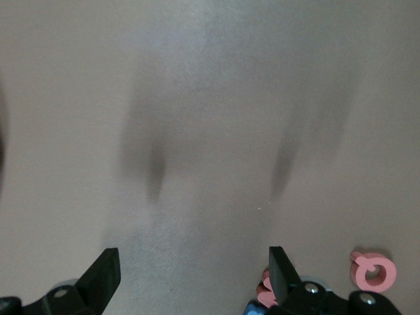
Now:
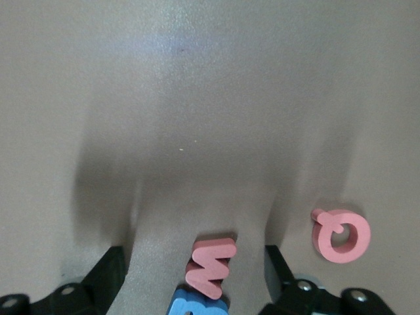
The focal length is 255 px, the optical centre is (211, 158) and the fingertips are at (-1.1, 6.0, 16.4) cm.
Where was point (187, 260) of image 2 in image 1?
[257, 283]
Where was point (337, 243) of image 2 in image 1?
[370, 278]
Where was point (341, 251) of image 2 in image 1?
[373, 284]
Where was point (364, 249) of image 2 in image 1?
[391, 283]
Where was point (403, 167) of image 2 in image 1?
out of view
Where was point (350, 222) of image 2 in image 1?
[380, 263]
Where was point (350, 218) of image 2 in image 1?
[380, 261]
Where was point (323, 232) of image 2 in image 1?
[360, 270]
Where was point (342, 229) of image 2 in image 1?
[374, 268]
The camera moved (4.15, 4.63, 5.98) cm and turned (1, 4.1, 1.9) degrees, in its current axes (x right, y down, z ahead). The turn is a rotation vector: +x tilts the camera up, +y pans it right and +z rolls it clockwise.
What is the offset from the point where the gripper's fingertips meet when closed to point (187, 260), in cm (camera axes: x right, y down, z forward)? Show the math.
In image 1: (257, 283)
Lens distortion: small
Without the rotation = (257, 283) rotated by (-1, -4.1, -1.9) degrees = (243, 286)
Shift in x = 243 − 187 = 56 px
Pixels from centre = 243 − 211 = 32 px
Depth = (focal length × move right − pixels from centre × move ahead) ÷ shift = (255 × 4.15 − 32 × 5.98) ÷ 56 = (1058.25 − 191.36) ÷ 56 = 866.89 ÷ 56 = 15.5 cm
Right of the camera = (x − centre x) × depth ÷ focal length = (187 − 211) × 15.5 ÷ 255 = -1.5 cm
Down from the camera = (y − centre y) × depth ÷ focal length = (260 − 158) × 15.5 ÷ 255 = 6.2 cm
Offset = (right, down, depth) − fingertips = (-1.5, 6.2, 15.5) − (-1.1, 6.0, 16.4) = (-0.4, 0.2, -0.9) cm
Between the fingers? yes
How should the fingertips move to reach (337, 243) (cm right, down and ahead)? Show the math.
In image 1: (370, 278)
Lens distortion: small
Without the rotation = (370, 278) rotated by (-1, -4.1, -1.9) degrees = (351, 274)
Shift in y = 274 − 243 = 31 px
Pixels from centre = 274 − 158 = 116 px
Depth = (focal length × move down − pixels from centre × move ahead) ÷ shift = (255 × 4.63 − 116 × 5.98) ÷ 31 = (1180.65 − 693.68) ÷ 31 = 486.97 ÷ 31 = 15.7 cm
Right of the camera ≈ 7.9 cm
Down from the camera ≈ 5.3 cm
Offset = (right, down, depth) − fingertips = (7.9, 5.3, 15.7) − (-1.1, 6.0, 16.4) = (9.0, -0.7, -0.7) cm
Between the fingers? no
